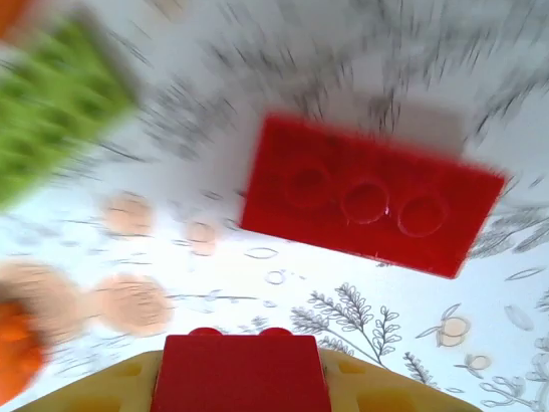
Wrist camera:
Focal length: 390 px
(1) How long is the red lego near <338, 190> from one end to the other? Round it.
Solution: Approximately 6 centimetres
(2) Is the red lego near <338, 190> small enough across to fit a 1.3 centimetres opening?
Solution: No
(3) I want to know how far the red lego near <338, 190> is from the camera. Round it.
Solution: Approximately 10 centimetres
